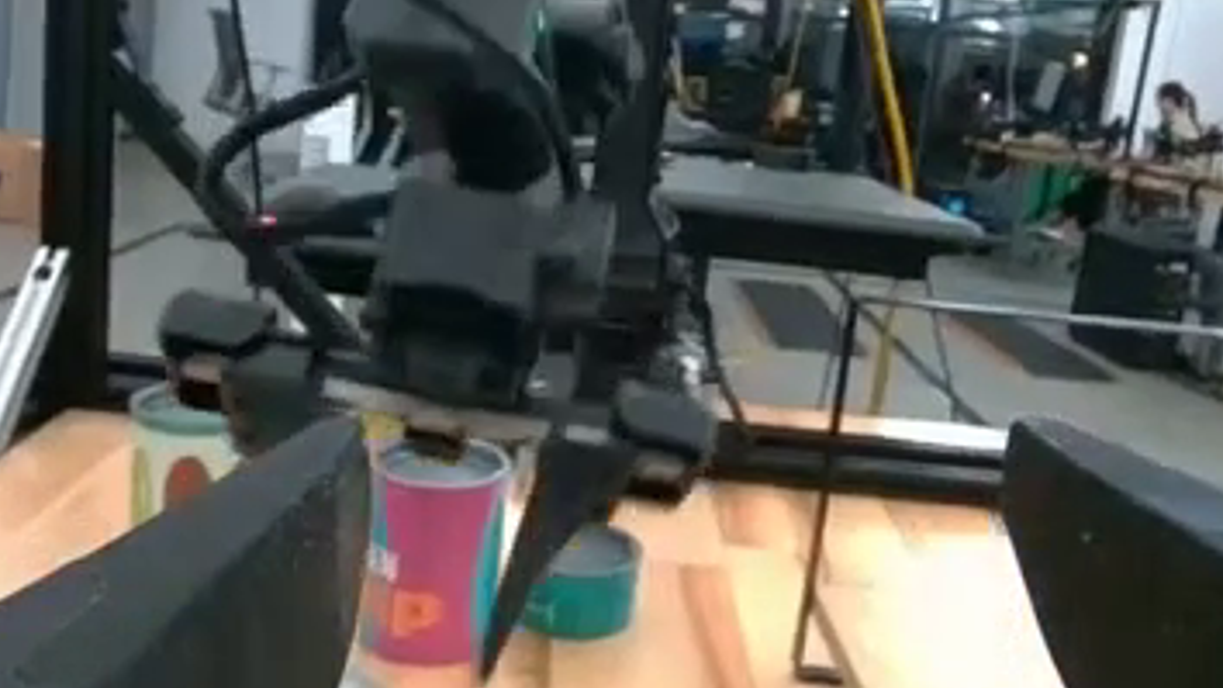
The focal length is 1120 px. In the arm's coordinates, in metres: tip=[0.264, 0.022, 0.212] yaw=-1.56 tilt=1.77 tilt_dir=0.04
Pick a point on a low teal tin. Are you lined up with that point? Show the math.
Low teal tin: at (582, 603)
Going straight down, the gripper lands: below the image
Gap right in the image ≈ 0.010 m
Gap up in the image ≈ 0.394 m
Image right, in the arm's axes = (cos(yaw), sin(yaw)) = (cos(-1.56), sin(-1.56)) = (0.011, -1.000)
Image up, in the arm's axes = (-sin(yaw), cos(yaw)) = (1.000, 0.011)
Move = gap right × image right + gap up × image up = 0.010 × (0.011, -1.000) + 0.394 × (1.000, 0.011) = (0.394, -0.006) m
New position = tip + move = (0.264, 0.022) + (0.394, -0.006) = (0.658, 0.016) m
Distance to move = √(0.394² + (-0.006)²) = 0.394 m
Lined up (within 0.02 m)? 0.394 ≥ 0.02, so no
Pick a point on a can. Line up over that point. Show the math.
Can: at (443, 499)
Going straight down, the gripper lands: below the image
Gap right in the image ≈ -0.057 m
Gap up in the image ≈ 0.357 m
Image right, in the arm's axes = (cos(yaw), sin(yaw)) = (cos(-1.56), sin(-1.56)) = (0.011, -1.000)
Image up, in the arm's axes = (-sin(yaw), cos(yaw)) = (1.000, 0.011)
Move = gap right × image right + gap up × image up = -0.057 × (0.011, -1.000) + 0.357 × (1.000, 0.011) = (0.356, 0.061) m
New position = tip + move = (0.264, 0.022) + (0.356, 0.061) = (0.620, 0.083) m
Distance to move = √(0.356² + 0.061²) = 0.361 m
Lined up to begin with (within 0.02 m)? 0.361 ≥ 0.02, so no
